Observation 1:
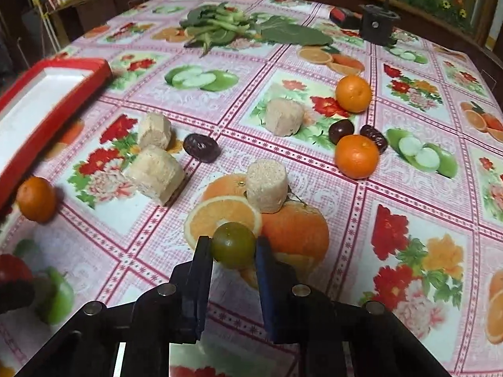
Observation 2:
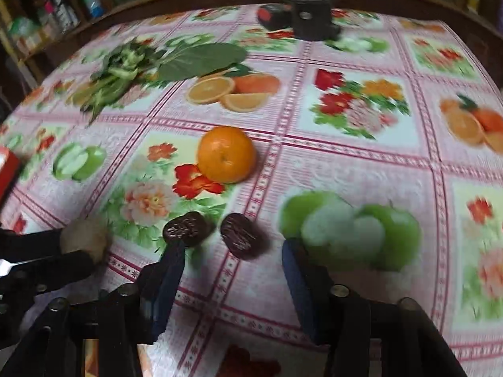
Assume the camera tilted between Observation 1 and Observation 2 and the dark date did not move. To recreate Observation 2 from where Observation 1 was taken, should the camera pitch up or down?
Up.

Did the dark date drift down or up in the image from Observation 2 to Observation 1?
Up.

